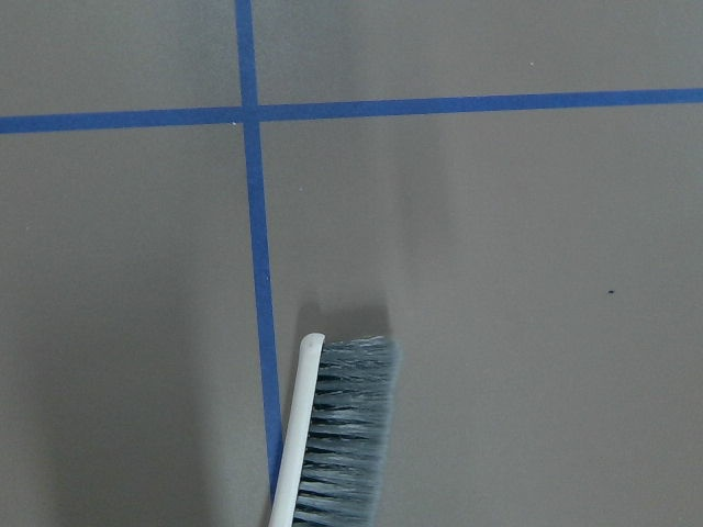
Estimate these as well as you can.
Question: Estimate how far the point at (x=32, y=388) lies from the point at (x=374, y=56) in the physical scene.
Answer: 28.9 cm

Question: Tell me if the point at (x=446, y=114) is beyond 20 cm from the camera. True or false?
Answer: true

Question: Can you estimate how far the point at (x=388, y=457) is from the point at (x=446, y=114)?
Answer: 22.3 cm

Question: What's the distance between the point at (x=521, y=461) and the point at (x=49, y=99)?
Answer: 36.9 cm

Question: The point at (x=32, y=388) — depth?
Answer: 29.7 cm

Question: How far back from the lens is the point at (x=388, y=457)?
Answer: 32.2 cm

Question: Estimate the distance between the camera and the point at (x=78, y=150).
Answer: 30.2 cm

